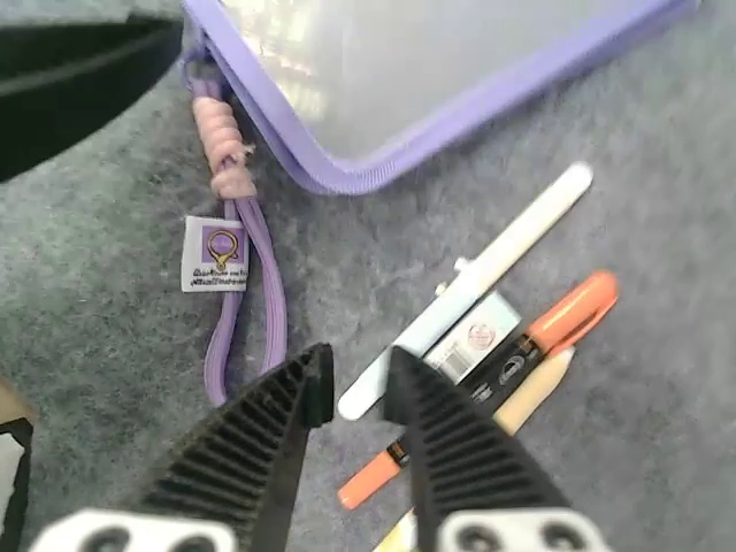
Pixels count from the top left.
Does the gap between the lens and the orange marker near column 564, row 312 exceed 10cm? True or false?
True
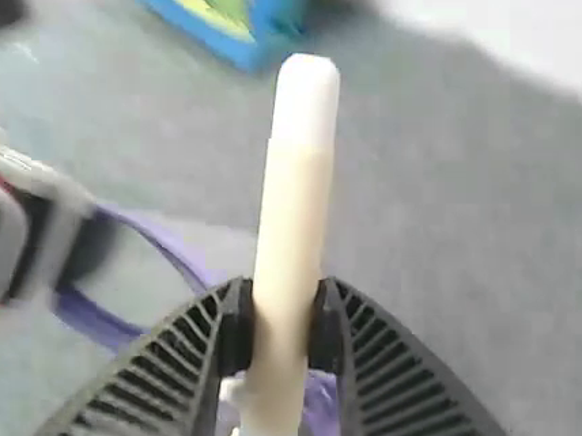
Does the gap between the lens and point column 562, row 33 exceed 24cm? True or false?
True
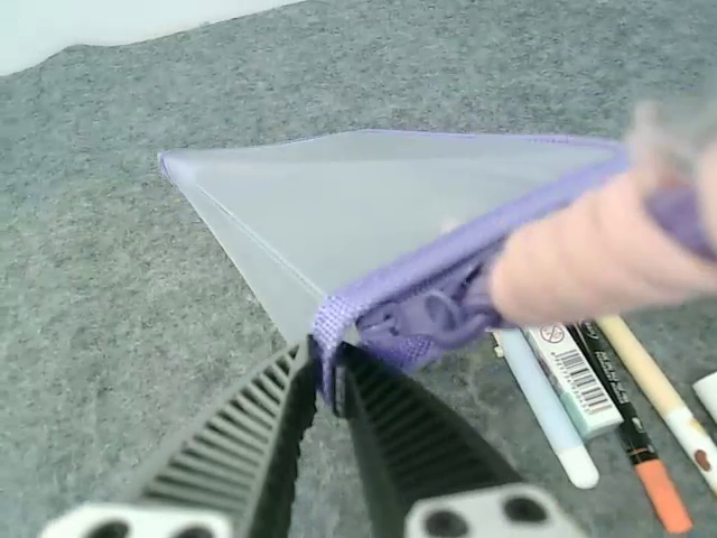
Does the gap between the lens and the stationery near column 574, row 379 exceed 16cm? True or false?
True
